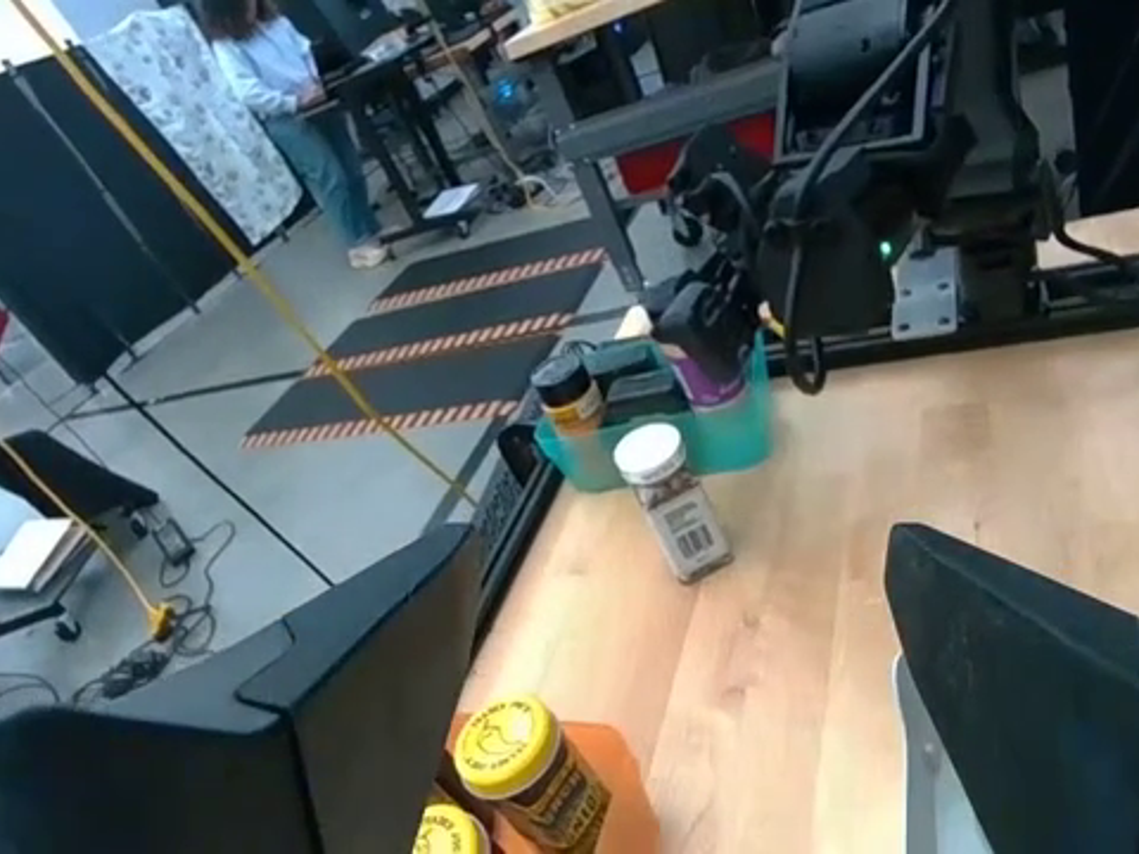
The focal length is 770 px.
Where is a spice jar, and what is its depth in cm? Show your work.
Pixel: (653, 449)
Endpoints: (637, 427), (708, 570)
Size in the image = √((708 - 637)² + (570 - 427)²) = 160 px
Physical size ≈ 11.0 cm
Distance = focal length × physical size / size in the image = 770 × 11.0 / 160 = 52.9 cm
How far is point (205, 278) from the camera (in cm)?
533.3
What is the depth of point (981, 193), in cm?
51.9
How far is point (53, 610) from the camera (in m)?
2.48
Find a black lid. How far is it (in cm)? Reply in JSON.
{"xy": [563, 380], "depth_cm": 59.6}
